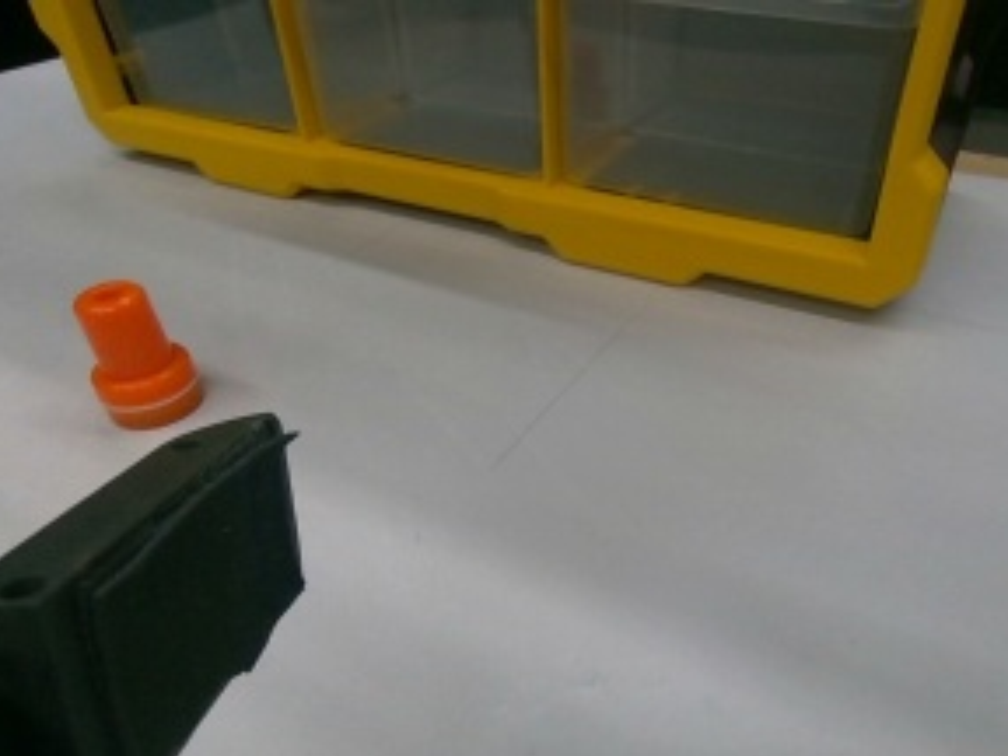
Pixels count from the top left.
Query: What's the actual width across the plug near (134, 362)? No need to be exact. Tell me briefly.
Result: roughly 0.02 metres
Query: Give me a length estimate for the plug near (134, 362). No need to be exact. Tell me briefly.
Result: It measures roughly 0.04 metres.
